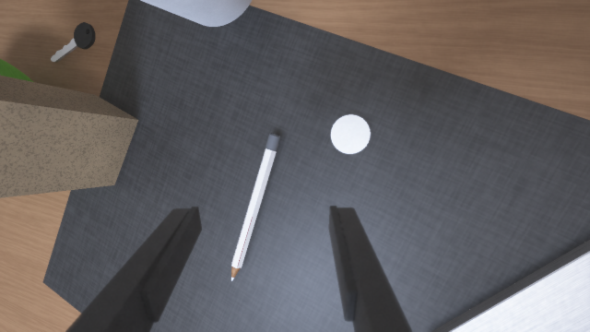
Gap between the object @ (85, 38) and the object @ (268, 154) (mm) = 167
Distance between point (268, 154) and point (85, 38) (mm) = 180
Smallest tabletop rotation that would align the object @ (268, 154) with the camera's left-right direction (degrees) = 72
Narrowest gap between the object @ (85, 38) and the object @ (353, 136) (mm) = 201
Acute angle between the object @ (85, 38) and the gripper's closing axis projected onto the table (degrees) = 22
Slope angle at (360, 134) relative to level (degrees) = 0
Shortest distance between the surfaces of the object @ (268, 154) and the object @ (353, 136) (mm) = 31
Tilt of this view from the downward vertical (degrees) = 17
